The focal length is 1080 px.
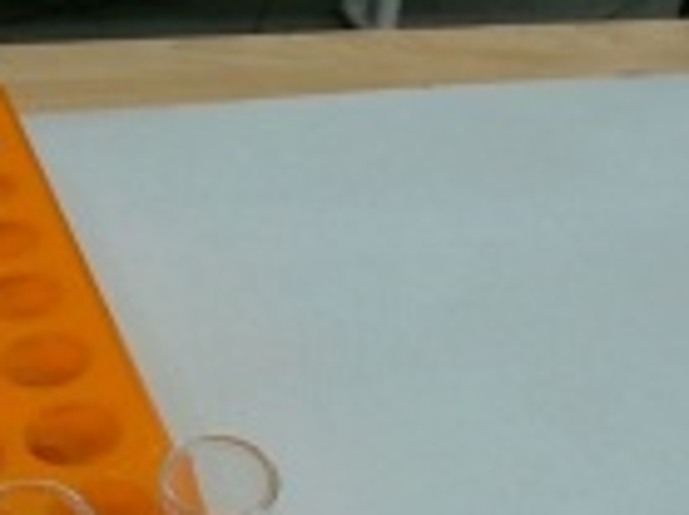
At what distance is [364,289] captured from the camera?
344 millimetres

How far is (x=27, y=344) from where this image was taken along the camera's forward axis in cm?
23.1

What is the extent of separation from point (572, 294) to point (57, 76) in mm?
241

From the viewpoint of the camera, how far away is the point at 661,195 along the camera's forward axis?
0.427 metres

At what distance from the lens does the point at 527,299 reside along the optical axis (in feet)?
1.158

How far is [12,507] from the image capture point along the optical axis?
5.29 inches

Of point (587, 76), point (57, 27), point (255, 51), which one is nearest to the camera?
point (255, 51)

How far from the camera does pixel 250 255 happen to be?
35.0cm

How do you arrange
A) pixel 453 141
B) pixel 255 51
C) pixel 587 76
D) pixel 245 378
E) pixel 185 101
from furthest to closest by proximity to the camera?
pixel 587 76 → pixel 255 51 → pixel 185 101 → pixel 453 141 → pixel 245 378

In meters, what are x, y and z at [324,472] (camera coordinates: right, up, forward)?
(-0.005, -0.056, 0.277)

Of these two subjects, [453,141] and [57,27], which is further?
[57,27]

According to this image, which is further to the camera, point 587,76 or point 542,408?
point 587,76

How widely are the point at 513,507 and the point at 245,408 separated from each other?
0.076m

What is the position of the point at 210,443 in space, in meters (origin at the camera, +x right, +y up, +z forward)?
(-0.017, -0.024, 0.140)

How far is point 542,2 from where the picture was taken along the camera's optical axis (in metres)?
2.310

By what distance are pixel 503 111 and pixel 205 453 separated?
34.5 cm

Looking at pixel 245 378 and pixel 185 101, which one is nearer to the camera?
pixel 245 378

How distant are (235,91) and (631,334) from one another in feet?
0.719

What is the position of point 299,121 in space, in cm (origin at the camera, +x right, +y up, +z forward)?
(-1.7, 5.3, 42.9)

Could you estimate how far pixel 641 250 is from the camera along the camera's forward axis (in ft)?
1.283

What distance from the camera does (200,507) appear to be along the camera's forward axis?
0.142 meters

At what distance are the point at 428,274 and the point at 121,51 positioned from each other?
212mm

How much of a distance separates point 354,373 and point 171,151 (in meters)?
0.129
